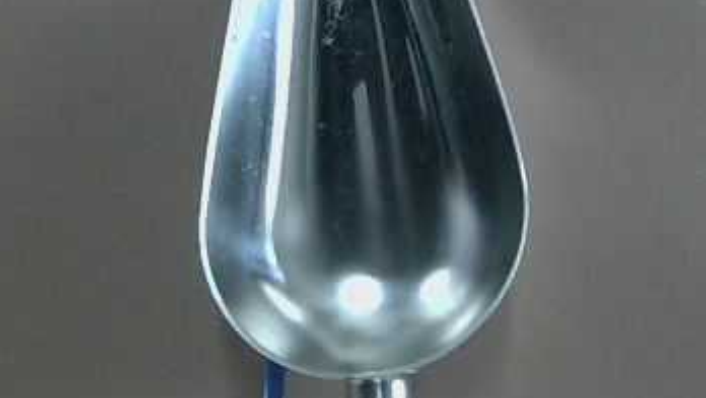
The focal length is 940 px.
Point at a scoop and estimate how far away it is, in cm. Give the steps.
Position in the image: (366, 193)
Opposite edges: (209, 282), (508, 282)
Size in pixels = 508 − 209 = 299 px
Real size ≈ 9.3 cm
Depth = focal length × real size ÷ size in pixels = 940 × 9.3 ÷ 299 = 29.2 cm
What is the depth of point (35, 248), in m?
0.337
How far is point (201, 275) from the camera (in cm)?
32.6
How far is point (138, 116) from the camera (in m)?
0.334
